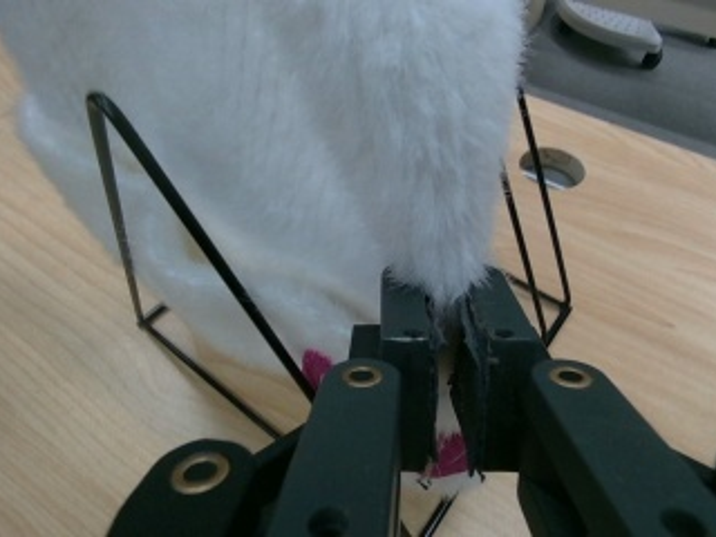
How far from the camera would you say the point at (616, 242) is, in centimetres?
31.2
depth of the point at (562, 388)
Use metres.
0.066
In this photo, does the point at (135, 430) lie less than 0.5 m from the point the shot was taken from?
yes
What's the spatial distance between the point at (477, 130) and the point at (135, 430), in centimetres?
23.1
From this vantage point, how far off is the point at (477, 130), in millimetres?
85
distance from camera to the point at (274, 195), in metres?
0.130
